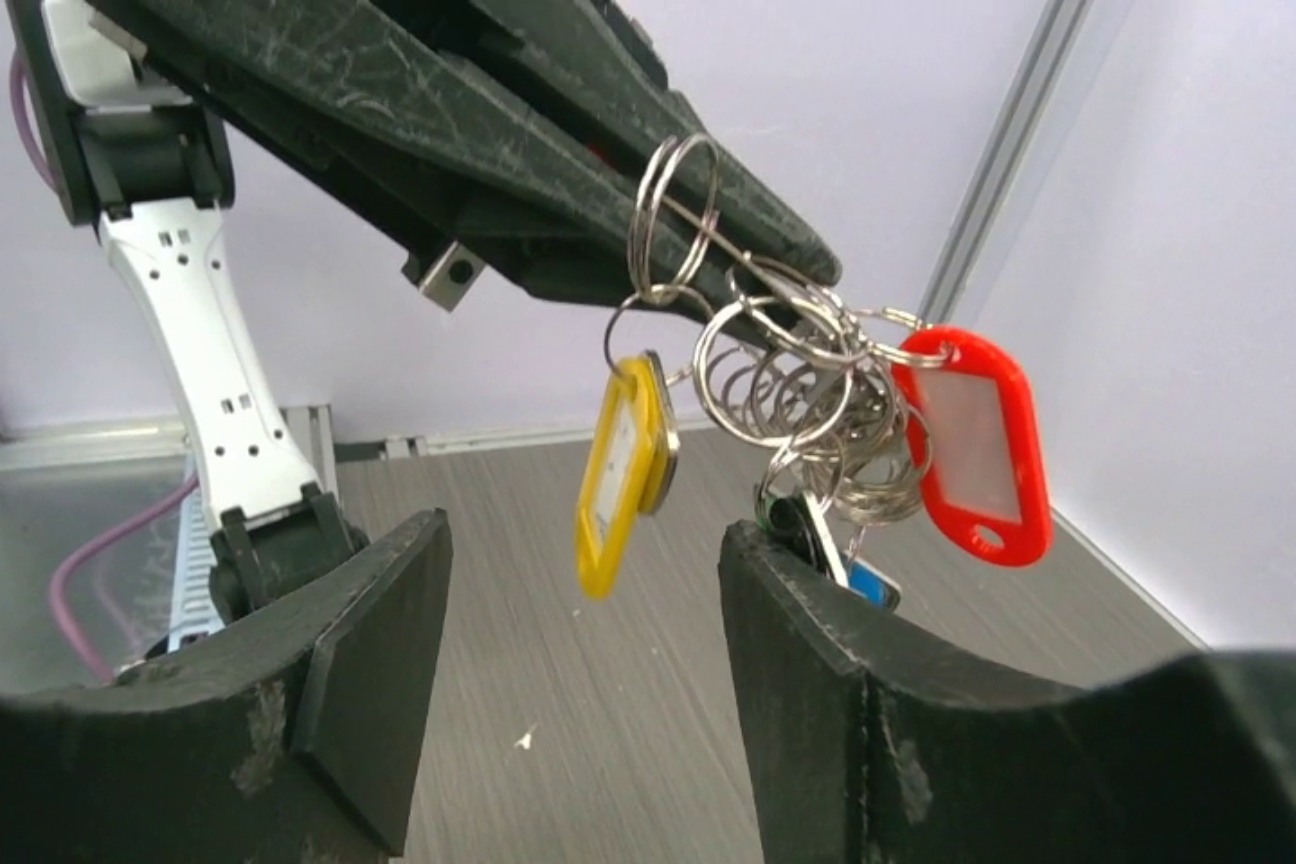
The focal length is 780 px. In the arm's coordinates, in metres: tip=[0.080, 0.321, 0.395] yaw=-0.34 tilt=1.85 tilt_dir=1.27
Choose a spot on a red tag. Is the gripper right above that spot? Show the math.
Red tag: pixel (985, 477)
Going straight down, the gripper lands at: (581, 535)
Gap right in the image ≈ 0.060 m
Gap up in the image ≈ -0.015 m (measured in the arm's xy plane; from this camera angle, the point appears above the landing spot)
Image right, in the arm's axes = (cos(yaw), sin(yaw)) = (cos(-0.34), sin(-0.34)) = (0.943, -0.333)
Image up, in the arm's axes = (-sin(yaw), cos(yaw)) = (0.333, 0.943)
Move = gap right * image right + gap up * image up = 0.060 * (0.943, -0.333) + (-0.015) * (0.333, 0.943) = (0.052, -0.034) m
New position = tip + move = (0.080, 0.321) + (0.052, -0.034) = (0.132, 0.287) m
Length of the move = sqrt(0.052^2 + (-0.034)^2) = 0.062 m
Lined up (within 0.02 m)? 0.062 >= 0.02, so no
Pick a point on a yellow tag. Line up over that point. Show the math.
Yellow tag: pixel (630, 468)
Going straight down, the gripper lands at: (581, 535)
Gap right in the image ≈ 0.005 m
Gap up in the image ≈ -0.013 m (measured in the arm's xy plane; from this camera angle, the point appears above the landing spot)
Image right, in the arm's axes = (cos(yaw), sin(yaw)) = (cos(-0.34), sin(-0.34)) = (0.943, -0.333)
Image up, in the arm's axes = (-sin(yaw), cos(yaw)) = (0.333, 0.943)
Move = gap right * image right + gap up * image up = 0.005 * (0.943, -0.333) + (-0.013) * (0.333, 0.943) = (0.000, -0.014) m
New position = tip + move = (0.080, 0.321) + (0.000, -0.014) = (0.080, 0.307) m
Length of the move = sqrt(0.000^2 + (-0.014)^2) = 0.014 m
Lined up before the move (within 0.02 m)? 0.014 < 0.02, so yes
